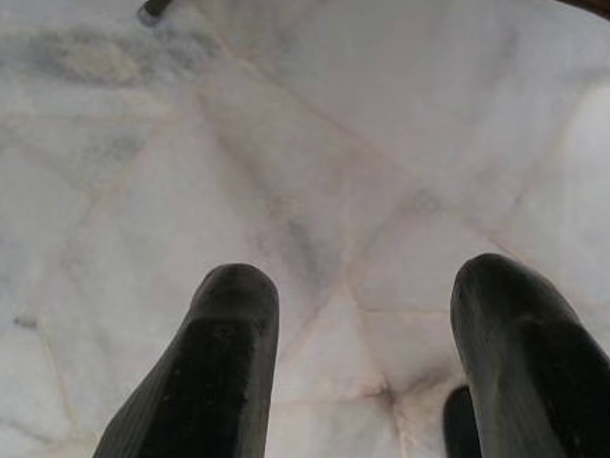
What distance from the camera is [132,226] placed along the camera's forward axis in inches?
28.00

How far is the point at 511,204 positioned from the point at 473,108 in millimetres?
121

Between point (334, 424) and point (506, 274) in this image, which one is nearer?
point (506, 274)

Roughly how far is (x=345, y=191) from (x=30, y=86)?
44.2 centimetres

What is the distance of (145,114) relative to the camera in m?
0.732

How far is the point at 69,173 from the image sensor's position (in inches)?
29.00

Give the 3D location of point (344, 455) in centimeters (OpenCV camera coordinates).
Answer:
(4.4, 25.5, 62.8)

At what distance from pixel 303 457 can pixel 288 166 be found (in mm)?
338

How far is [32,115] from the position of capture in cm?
76.2

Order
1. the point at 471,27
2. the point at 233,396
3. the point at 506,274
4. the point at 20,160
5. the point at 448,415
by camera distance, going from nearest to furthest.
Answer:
the point at 233,396 < the point at 506,274 < the point at 448,415 < the point at 471,27 < the point at 20,160

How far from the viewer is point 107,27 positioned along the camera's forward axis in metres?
0.764

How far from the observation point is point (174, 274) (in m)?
0.694

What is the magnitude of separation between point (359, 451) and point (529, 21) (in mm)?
534

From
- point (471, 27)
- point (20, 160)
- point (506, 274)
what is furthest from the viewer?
point (20, 160)

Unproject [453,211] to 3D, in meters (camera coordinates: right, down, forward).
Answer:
(0.171, -0.020, 0.653)

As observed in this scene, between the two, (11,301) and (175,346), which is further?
(11,301)

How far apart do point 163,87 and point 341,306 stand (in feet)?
1.161

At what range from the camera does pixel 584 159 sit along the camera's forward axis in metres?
0.636

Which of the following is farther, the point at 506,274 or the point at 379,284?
the point at 379,284

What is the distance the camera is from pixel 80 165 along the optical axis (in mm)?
736

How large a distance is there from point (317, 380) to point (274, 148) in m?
0.279

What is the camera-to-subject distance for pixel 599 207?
625 millimetres

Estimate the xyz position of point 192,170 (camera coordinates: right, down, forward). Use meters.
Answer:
(-0.137, -0.070, 0.711)
